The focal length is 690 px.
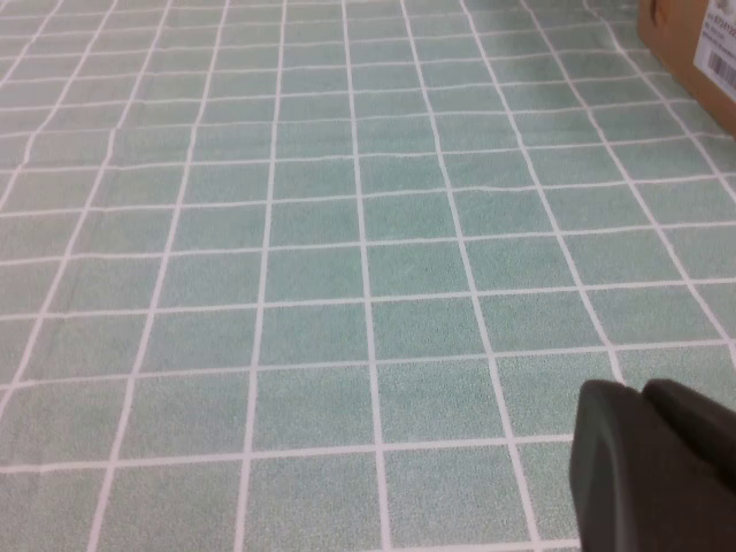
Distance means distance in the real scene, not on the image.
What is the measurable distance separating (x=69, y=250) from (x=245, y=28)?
0.271 meters

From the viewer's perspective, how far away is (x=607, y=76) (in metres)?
0.455

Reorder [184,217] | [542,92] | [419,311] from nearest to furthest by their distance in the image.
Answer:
[419,311] → [184,217] → [542,92]

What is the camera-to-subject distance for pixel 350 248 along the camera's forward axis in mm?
335

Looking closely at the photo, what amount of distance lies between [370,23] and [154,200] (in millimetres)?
256

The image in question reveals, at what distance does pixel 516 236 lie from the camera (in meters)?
0.338

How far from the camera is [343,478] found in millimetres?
242

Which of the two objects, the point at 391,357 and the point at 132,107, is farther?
the point at 132,107

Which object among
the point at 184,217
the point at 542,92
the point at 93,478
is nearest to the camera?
the point at 93,478

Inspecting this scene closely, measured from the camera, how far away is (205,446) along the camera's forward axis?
25.4cm

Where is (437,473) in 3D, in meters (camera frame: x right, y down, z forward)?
(0.026, 0.065, 0.242)

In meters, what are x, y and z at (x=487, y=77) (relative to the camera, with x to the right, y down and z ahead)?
(0.082, -0.138, 0.462)

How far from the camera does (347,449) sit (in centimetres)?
25.1

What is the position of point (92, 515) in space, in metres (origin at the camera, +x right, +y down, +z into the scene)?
(-0.091, 0.078, 0.235)

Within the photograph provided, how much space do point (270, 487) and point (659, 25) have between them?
1.317ft

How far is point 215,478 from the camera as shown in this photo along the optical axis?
244 mm

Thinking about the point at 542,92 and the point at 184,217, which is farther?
the point at 542,92

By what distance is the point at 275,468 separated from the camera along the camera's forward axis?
246mm

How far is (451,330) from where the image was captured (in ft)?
0.960

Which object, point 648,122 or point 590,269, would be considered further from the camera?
point 648,122

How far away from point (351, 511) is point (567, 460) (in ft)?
0.251

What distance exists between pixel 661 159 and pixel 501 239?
116 millimetres

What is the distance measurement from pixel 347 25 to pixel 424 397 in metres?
0.362
